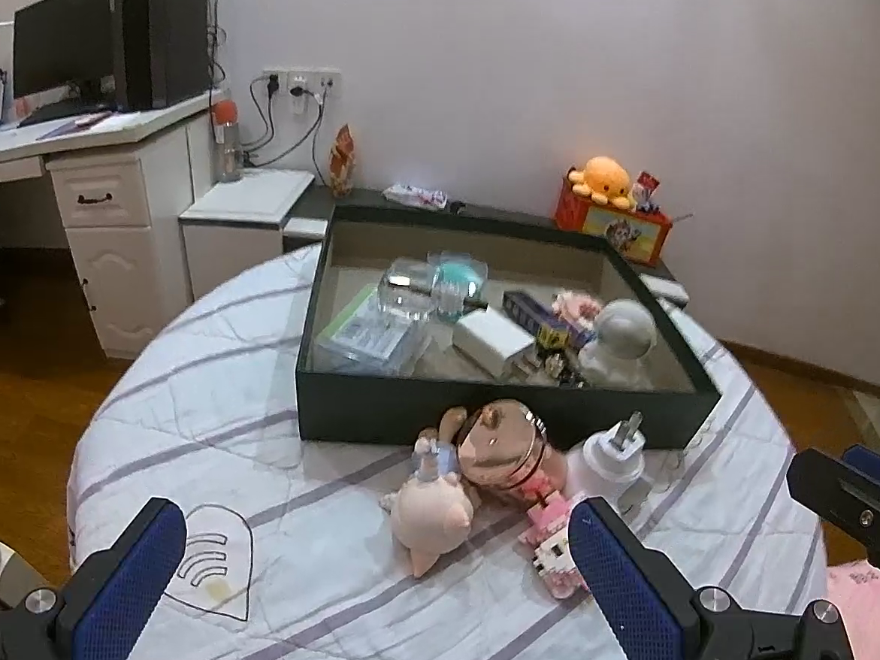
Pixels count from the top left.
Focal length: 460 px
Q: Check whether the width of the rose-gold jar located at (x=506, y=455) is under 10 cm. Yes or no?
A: Yes.
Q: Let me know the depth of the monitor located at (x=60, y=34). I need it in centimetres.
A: Looks like 94.4 cm.
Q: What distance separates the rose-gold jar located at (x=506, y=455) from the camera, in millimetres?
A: About 217 mm from the camera.
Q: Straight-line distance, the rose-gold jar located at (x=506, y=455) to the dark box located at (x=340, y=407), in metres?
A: ~0.093 m
